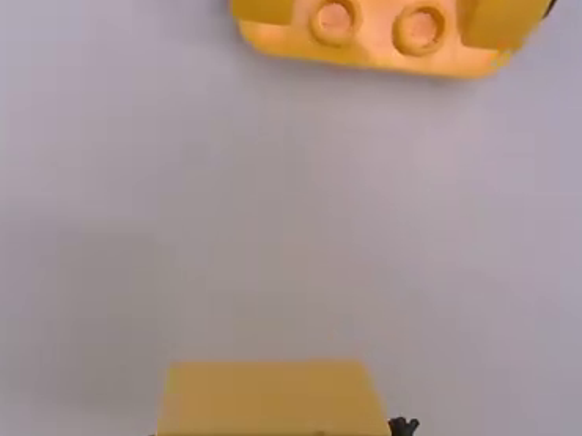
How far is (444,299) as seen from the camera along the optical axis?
149 millimetres

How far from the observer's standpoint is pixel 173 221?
145 millimetres

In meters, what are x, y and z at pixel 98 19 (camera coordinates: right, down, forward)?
(-0.043, -0.045, 0.137)

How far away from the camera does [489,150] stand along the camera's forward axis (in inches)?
5.62

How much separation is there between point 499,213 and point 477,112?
0.02 m

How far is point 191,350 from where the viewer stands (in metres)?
0.15

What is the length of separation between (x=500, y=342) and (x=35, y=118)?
0.12 m

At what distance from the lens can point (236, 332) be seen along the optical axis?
0.495 ft

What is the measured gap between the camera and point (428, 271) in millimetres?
148

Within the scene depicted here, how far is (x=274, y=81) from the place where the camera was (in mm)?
140

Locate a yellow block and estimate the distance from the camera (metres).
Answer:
[271,408], 0.090 metres

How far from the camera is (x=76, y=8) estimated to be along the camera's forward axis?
0.448 feet

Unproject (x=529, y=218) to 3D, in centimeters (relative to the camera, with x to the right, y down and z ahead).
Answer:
(5.5, 0.0, 14.6)

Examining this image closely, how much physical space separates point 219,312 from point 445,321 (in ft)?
0.18

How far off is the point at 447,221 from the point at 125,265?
0.08 m
